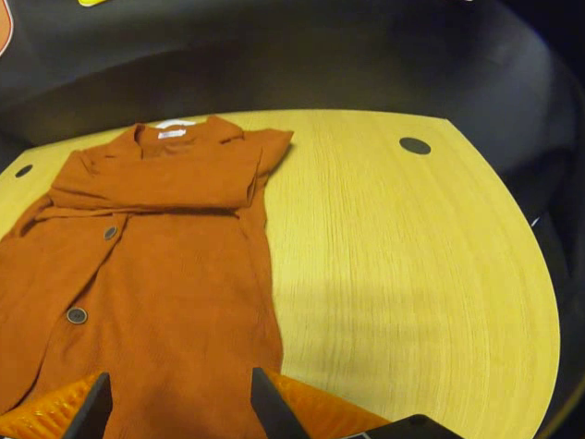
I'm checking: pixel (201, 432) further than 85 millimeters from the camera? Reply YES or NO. YES
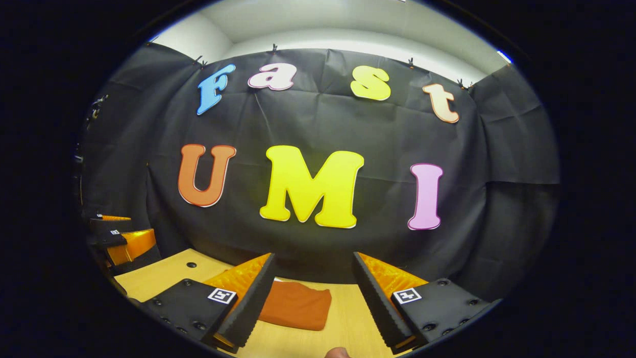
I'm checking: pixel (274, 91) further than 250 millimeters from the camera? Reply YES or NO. YES
